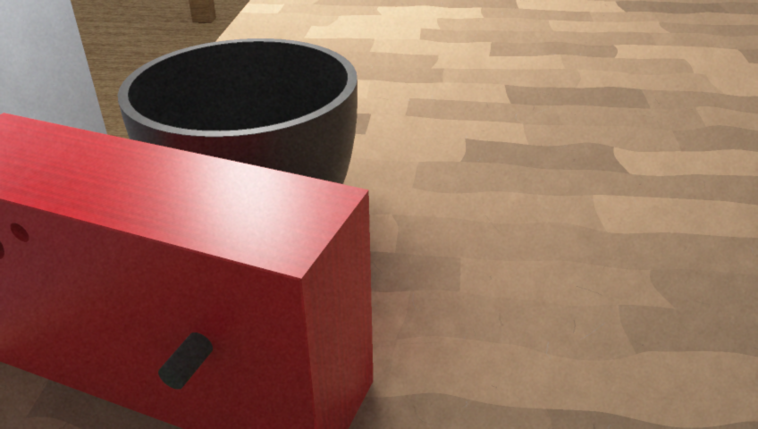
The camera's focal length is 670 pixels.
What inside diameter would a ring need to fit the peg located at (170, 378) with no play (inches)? 0.3
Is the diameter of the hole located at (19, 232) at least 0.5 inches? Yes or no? no
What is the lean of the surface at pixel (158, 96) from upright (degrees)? 3
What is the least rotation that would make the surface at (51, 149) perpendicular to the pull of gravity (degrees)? 0
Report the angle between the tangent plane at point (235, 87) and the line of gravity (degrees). 6
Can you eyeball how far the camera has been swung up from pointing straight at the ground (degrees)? 55
